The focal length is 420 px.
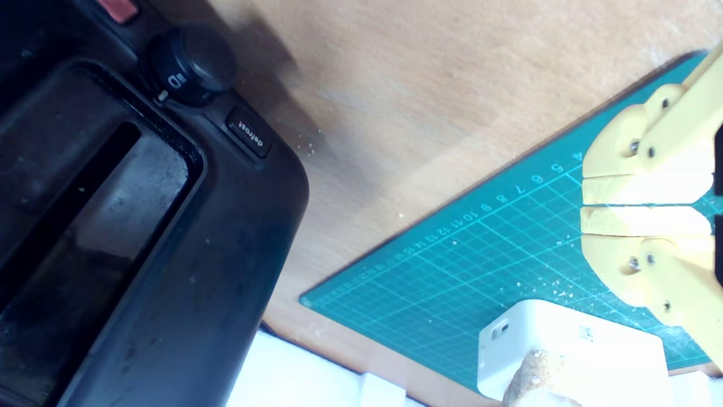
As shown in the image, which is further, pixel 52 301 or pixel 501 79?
pixel 501 79

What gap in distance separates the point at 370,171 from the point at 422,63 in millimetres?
98

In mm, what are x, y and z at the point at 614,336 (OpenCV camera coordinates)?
(237, 113, 376)

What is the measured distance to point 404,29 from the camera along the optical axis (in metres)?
0.23

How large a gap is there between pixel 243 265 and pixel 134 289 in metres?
0.06

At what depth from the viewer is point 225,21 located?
0.824 feet

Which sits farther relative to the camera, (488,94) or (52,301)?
(488,94)

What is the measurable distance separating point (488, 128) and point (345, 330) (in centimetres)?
37.4

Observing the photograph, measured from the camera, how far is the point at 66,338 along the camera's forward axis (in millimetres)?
151

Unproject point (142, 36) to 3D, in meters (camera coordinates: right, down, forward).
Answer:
(-0.098, -0.082, 0.200)

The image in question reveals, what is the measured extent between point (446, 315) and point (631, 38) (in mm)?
319

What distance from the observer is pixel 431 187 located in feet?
1.03

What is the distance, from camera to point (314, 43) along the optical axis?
0.811ft

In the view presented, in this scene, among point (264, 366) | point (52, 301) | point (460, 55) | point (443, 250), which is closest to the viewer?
point (52, 301)

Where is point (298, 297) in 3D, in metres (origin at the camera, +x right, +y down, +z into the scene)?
(-0.062, 0.108, 0.516)

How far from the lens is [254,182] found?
0.23m

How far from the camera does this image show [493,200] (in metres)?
0.30

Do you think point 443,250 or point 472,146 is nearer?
point 472,146

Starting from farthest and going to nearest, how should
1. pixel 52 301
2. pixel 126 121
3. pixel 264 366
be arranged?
pixel 264 366 → pixel 126 121 → pixel 52 301

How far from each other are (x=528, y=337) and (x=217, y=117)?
0.31 metres

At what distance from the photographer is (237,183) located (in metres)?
0.23

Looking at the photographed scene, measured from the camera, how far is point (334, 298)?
487 mm

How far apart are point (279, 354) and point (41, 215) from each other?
0.50 meters
